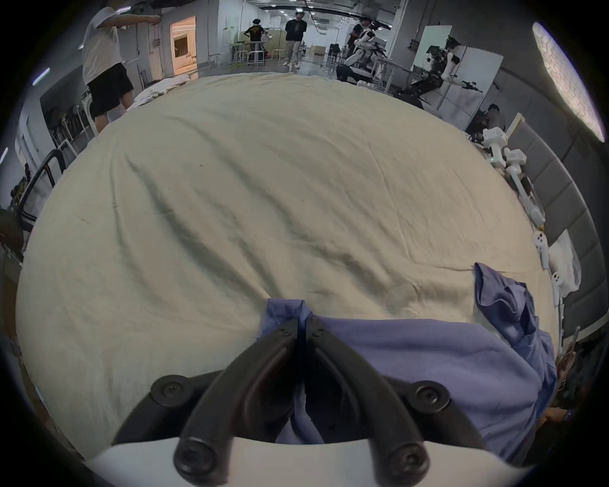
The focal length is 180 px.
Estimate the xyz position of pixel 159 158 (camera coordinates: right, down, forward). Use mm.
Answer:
(-193, -114, 169)

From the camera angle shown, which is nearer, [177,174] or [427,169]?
[177,174]

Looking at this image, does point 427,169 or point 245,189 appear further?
point 427,169

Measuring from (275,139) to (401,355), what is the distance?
0.259m

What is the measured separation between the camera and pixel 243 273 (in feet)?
0.385

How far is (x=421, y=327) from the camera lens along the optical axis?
0.106m

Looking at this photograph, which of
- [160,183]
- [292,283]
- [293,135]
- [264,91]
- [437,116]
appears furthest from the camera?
[437,116]

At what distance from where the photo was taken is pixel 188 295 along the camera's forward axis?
105mm

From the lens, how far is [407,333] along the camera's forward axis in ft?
0.344

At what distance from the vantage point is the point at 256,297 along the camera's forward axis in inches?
4.36

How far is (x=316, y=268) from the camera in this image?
4.96 inches

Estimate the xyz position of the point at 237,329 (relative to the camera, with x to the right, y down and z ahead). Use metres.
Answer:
(-0.043, 0.054, 0.100)

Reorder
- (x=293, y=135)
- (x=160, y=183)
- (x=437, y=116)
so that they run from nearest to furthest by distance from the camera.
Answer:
(x=160, y=183) < (x=293, y=135) < (x=437, y=116)

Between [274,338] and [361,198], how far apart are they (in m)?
0.143

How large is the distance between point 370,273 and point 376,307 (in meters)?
0.026

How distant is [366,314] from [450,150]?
0.497 metres

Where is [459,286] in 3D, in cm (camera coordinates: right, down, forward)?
(15.5, 4.3, 13.3)

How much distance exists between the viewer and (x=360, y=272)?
129 millimetres

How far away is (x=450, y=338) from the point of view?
10.1 cm

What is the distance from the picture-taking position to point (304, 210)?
0.150 metres

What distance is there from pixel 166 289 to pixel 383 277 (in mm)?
164

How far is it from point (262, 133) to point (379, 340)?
0.855 ft

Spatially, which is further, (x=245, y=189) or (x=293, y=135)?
(x=293, y=135)
